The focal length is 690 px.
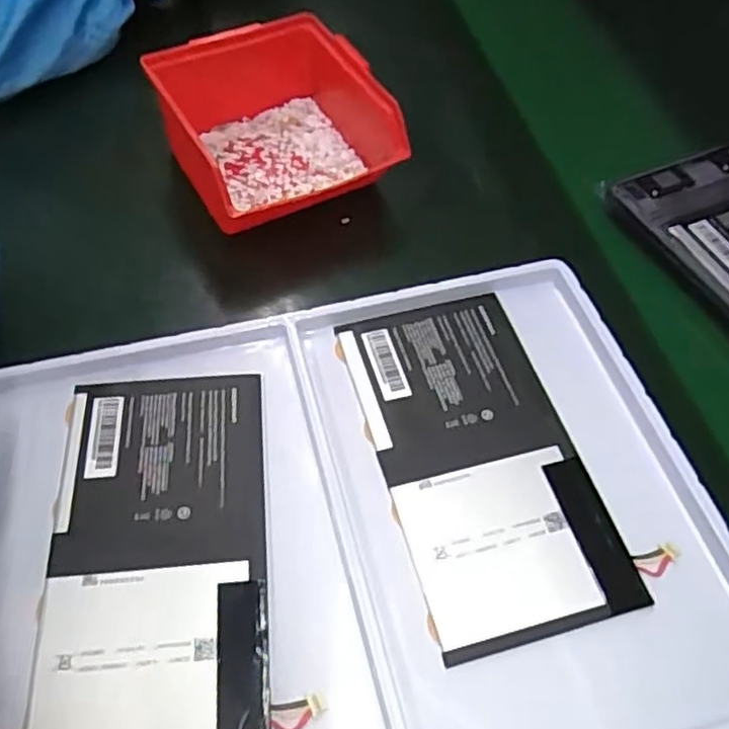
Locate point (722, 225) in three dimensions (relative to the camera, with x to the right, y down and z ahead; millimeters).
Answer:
(228, -89, 443)

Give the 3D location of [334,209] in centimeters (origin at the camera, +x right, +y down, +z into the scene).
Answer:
(-1.9, -10.1, 44.5)

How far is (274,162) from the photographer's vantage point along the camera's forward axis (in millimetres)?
461

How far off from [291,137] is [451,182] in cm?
11.7

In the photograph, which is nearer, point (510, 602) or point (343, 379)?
point (510, 602)

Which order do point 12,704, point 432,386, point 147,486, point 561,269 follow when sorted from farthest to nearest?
point 561,269 > point 432,386 > point 147,486 > point 12,704

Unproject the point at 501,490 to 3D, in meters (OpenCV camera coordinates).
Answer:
(0.063, 0.058, 0.319)

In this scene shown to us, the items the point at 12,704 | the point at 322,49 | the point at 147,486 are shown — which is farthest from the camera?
the point at 322,49

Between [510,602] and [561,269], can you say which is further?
[561,269]

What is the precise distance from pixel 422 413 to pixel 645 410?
0.108 metres

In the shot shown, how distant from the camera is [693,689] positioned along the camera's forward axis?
0.272m

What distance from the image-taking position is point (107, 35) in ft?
1.659

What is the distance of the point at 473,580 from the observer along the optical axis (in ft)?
0.976

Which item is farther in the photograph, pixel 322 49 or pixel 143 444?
pixel 322 49

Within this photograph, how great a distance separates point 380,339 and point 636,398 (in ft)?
0.431

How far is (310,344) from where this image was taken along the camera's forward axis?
1.194 feet

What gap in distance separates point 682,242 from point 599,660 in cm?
26.9

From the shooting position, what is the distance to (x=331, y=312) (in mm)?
370

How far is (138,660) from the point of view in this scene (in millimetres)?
274

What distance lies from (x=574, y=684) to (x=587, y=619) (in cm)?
2.8

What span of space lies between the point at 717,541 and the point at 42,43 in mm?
510

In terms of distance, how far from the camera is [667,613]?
29.2 cm

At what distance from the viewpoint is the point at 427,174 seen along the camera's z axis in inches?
19.30
